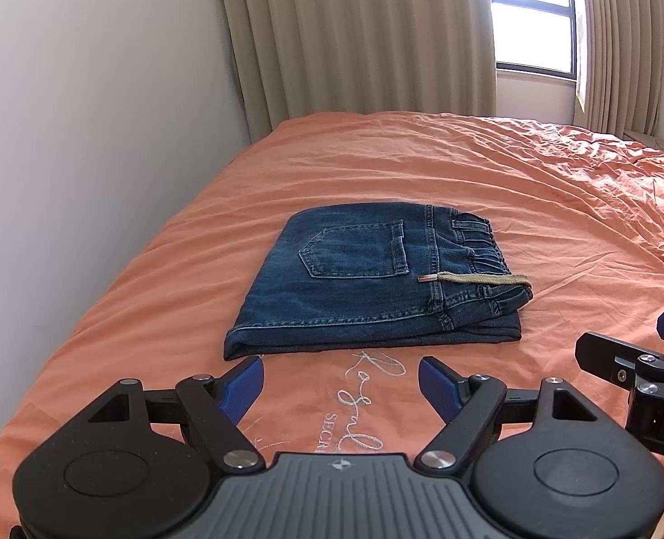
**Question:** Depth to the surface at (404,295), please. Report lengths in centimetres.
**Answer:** 36.0 cm.

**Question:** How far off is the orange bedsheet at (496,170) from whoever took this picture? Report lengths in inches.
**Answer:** 25.6 in.

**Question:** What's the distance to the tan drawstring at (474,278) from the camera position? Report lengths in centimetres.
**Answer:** 35.9 cm.

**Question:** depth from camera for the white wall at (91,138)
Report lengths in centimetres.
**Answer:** 81.0 cm.

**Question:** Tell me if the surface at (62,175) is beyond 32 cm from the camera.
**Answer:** Yep.

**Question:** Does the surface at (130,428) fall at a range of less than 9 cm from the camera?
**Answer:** Yep.

